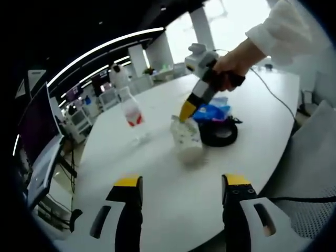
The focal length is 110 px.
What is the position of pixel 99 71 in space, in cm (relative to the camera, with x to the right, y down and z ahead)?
(-399.6, -290.1, 397.9)

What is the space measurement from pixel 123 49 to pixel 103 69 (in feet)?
4.66

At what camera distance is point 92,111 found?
13.134 feet

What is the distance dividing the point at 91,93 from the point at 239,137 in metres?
6.02

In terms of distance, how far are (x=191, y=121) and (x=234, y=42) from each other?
9.326ft

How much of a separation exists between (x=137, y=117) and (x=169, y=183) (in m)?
0.20

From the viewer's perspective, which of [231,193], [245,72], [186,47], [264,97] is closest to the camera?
[231,193]

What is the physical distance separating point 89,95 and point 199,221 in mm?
6099

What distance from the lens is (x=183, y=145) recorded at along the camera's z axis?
0.23 meters

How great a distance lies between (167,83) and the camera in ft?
3.63

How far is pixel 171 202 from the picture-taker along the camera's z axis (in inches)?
6.80

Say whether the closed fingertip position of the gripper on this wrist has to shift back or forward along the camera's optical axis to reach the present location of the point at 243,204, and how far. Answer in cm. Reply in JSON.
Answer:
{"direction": "back", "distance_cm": 6.8}

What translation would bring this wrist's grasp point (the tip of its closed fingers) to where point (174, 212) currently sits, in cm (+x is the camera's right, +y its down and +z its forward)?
(-0.4, 9.4, 2.9)

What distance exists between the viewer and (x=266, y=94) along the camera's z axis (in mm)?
416

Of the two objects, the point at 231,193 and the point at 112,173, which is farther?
the point at 112,173

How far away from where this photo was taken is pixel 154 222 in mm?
142

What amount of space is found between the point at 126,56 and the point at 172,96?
5.86 metres

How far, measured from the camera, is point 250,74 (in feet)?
2.56

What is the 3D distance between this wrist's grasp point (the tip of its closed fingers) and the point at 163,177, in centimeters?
11.6

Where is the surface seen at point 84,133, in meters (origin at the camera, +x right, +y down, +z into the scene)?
(-2.885, 0.131, 2.534)

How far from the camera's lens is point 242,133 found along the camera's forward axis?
0.27 meters

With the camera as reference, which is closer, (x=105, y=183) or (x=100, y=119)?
(x=105, y=183)

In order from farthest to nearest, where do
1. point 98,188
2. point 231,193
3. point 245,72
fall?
point 98,188
point 245,72
point 231,193

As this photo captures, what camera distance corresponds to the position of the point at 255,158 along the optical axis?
19.5 centimetres

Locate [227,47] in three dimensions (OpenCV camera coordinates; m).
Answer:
(1.204, -1.991, 1.995)

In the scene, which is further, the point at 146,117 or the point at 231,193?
the point at 146,117

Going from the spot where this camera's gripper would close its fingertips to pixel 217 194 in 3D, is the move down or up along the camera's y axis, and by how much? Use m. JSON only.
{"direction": "down", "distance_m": 0.064}
